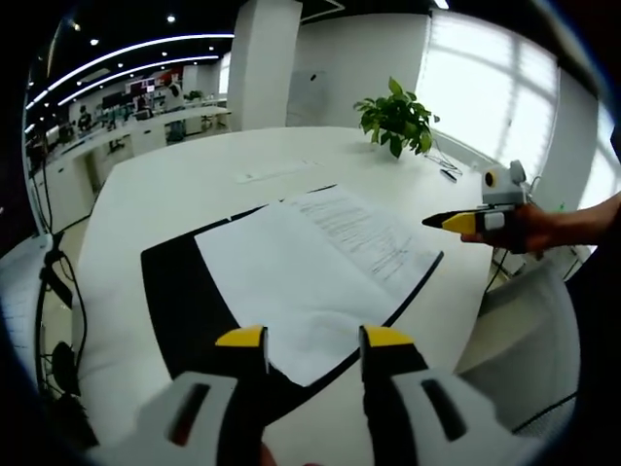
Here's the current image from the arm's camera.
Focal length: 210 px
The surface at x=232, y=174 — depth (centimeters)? 52.2
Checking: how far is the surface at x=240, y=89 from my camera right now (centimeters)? 213.0
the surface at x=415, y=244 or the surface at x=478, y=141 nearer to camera surface at x=415, y=244
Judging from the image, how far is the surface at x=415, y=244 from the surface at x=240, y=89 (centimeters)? 286.6
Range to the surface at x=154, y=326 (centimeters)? 18.5
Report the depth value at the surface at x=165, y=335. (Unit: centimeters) 18.2
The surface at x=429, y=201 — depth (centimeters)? 55.9
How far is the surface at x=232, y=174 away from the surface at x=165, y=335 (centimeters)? 44.6
